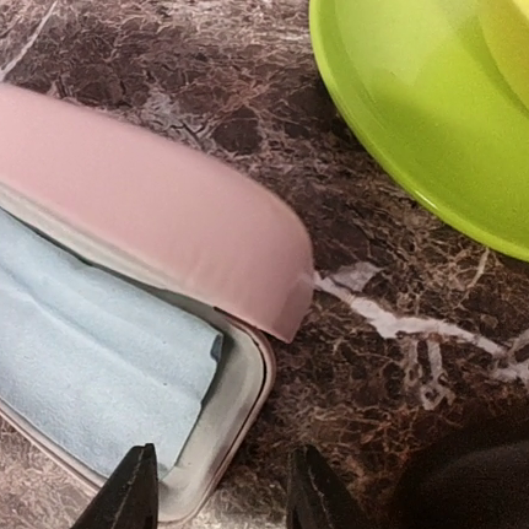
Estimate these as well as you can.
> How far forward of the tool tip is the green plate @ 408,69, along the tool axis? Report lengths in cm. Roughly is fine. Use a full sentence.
Projected onto the approach axis, the distance from the fingertips to the green plate @ 408,69 comes to 7 centimeters.
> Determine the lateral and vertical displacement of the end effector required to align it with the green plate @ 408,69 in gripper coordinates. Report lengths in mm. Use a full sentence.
Move the gripper 61 millimeters to the right and 89 millimeters up.
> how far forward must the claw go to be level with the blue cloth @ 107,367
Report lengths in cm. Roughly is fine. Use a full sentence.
The blue cloth @ 107,367 lies ahead of the gripper tips, along the gripper axis, by 4 centimeters.
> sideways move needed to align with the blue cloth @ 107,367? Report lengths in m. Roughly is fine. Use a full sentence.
Taken left-right from the claw, the blue cloth @ 107,367 is located 0.04 meters to the left.
